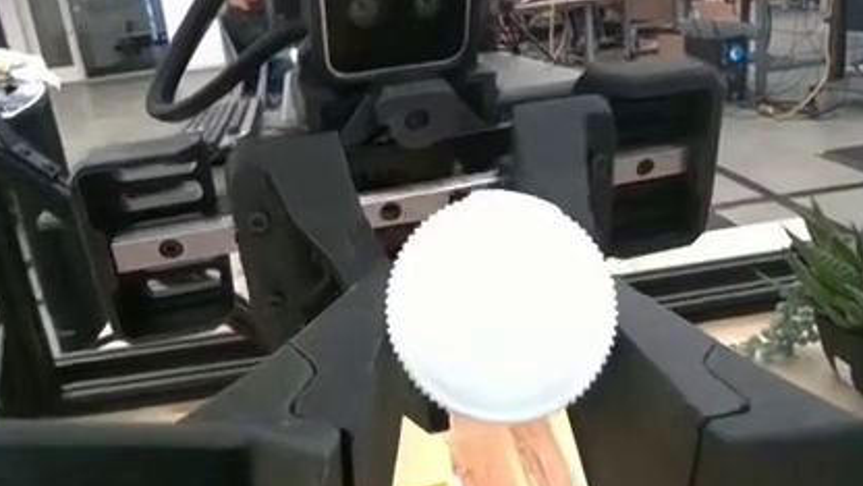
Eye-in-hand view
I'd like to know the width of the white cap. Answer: 2.7 centimeters
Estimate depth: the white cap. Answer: 7.6 centimeters
